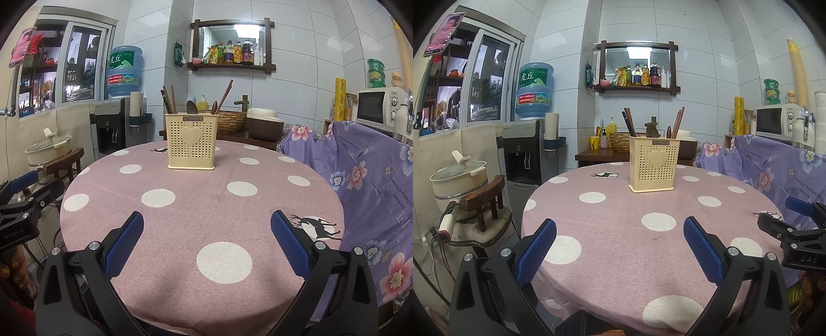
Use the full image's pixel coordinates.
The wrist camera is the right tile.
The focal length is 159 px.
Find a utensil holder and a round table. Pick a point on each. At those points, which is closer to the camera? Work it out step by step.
Utensil holder: pixel (654, 168), depth ~ 43.4 cm
Round table: pixel (619, 245), depth ~ 23.5 cm
Compare the depths: 23.5 < 43.4
Closer: round table
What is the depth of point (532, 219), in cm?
28.6
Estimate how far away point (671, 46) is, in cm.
107.6
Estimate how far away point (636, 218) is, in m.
0.316
